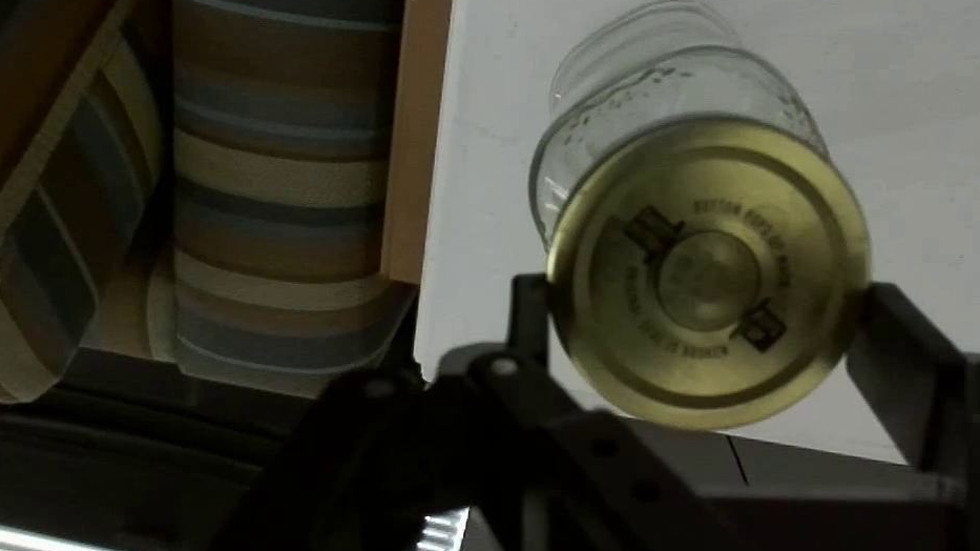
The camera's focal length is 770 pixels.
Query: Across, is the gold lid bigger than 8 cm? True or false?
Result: false
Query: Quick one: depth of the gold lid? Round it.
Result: 16 cm.
